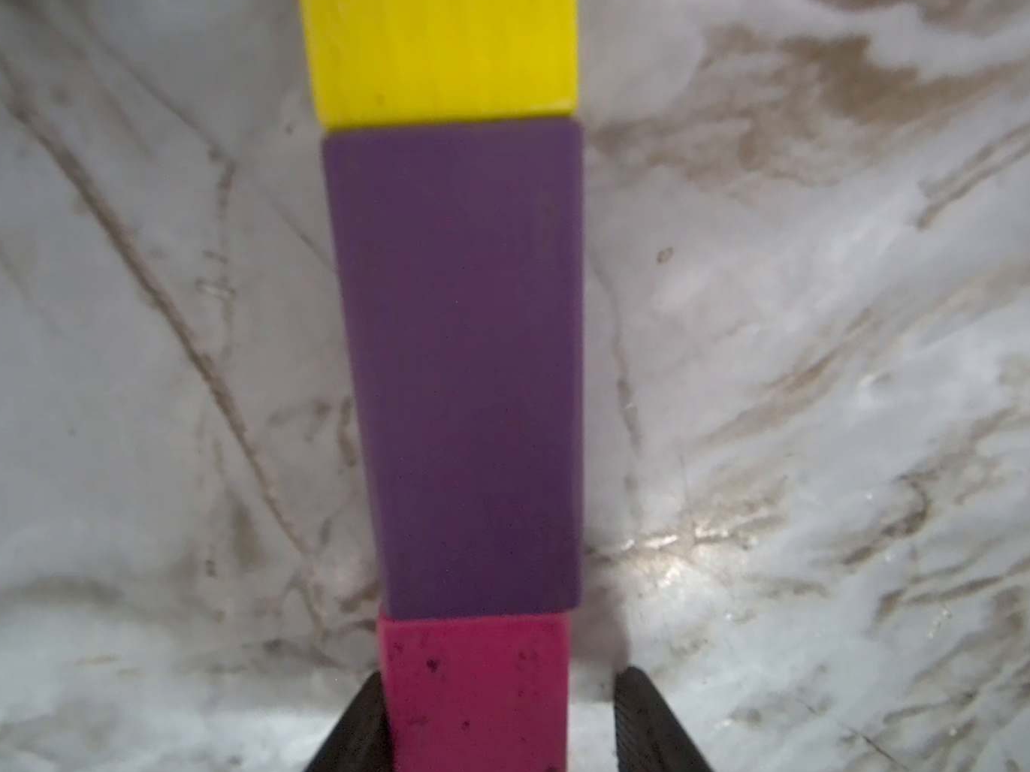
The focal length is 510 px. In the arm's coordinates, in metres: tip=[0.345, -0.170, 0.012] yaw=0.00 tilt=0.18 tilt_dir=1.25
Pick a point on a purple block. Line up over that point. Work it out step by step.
Purple block: pixel (455, 204)
Going straight down, the gripper lands at: (509, 693)
Error right in the picture ~ -0.007 m
Error up in the picture ~ 0.080 m
Picture right, in the arm's axes = (cos(yaw), sin(yaw)) = (cos(0.00), sin(0.00)) = (1.000, 0.000)
Picture up, in the arm's axes = (-sin(yaw), cos(yaw)) = (0.000, 1.000)
Move = error right * picture right + error up * picture up = -0.007 * (1.000, 0.000) + 0.080 * (0.000, 1.000) = (-0.007, 0.080) m
New position = tip + move = (0.345, -0.170) + (-0.007, 0.080) = (0.338, -0.090) m
Distance to move = sqrt((-0.007)**2 + 0.080**2) = 0.080 m
Lined up before moving (within 0.02 m)? 0.080 >= 0.02, so no
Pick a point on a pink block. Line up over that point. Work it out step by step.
Pink block: pixel (475, 677)
Going straight down, the gripper lands at: (509, 693)
Error right in the picture ~ -0.006 m
Error up in the picture ~ 0.018 m
Picture right, in the arm's axes = (cos(yaw), sin(yaw)) = (cos(0.00), sin(0.00)) = (1.000, 0.000)
Picture up, in the arm's axes = (-sin(yaw), cos(yaw)) = (0.000, 1.000)
Move = error right * picture right + error up * picture up = -0.006 * (1.000, 0.000) + 0.018 * (0.000, 1.000) = (-0.006, 0.018) m
New position = tip + move = (0.345, -0.170) + (-0.006, 0.018) = (0.339, -0.152) m
Distance to move = sqrt((-0.006)**2 + 0.018**2) = 0.019 m
Lined up before moving (within 0.02 m)? 0.019 < 0.02, so yes
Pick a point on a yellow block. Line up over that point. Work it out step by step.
Yellow block: pixel (440, 25)
Going straight down, the gripper lands at: (509, 693)
Error right in the picture ~ -0.008 m
Error up in the picture ~ 0.096 m
Picture right, in the arm's axes = (cos(yaw), sin(yaw)) = (cos(0.00), sin(0.00)) = (1.000, 0.000)
Picture up, in the arm's axes = (-sin(yaw), cos(yaw)) = (0.000, 1.000)
Move = error right * picture right + error up * picture up = -0.008 * (1.000, 0.000) + 0.096 * (0.000, 1.000) = (-0.008, 0.096) m
New position = tip + move = (0.345, -0.170) + (-0.008, 0.096) = (0.337, -0.074) m
Distance to move = sqrt((-0.008)**2 + 0.096**2) = 0.096 m
Lined up before moving (within 0.02 m)? 0.096 >= 0.02, so no
